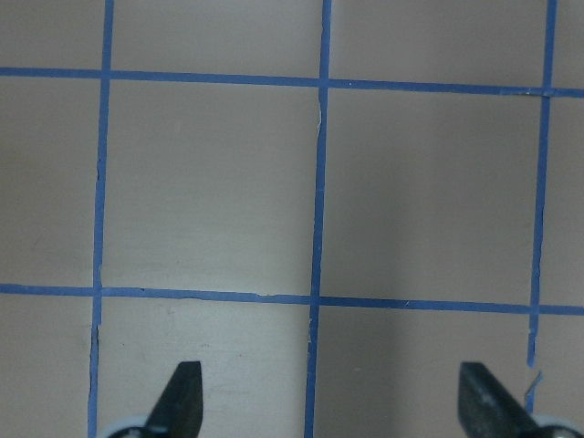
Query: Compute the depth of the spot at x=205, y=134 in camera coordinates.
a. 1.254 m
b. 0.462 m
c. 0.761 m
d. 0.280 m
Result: b. 0.462 m
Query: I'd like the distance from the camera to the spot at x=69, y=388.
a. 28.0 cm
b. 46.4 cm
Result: b. 46.4 cm
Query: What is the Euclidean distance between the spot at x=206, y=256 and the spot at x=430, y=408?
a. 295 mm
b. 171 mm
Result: a. 295 mm
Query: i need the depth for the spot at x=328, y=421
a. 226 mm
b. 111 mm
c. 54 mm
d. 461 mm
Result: d. 461 mm
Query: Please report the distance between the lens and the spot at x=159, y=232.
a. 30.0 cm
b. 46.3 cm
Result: b. 46.3 cm
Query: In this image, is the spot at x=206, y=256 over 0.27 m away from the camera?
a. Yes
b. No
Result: a. Yes
